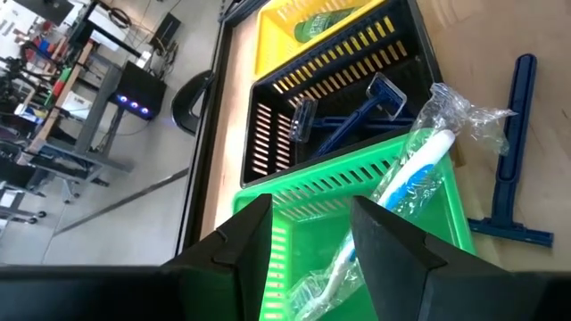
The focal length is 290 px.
| the yellow basket near x=274, y=30 up/down offset (gripper frame) | 8.6 cm up. |
| gripper tip distance to the green bottle near x=319, y=22 | 25.5 cm. |
| the yellow basket near x=274, y=30 lateral side | Left. |
| camera range to the yellow basket near x=274, y=30 | 33.8 cm. |
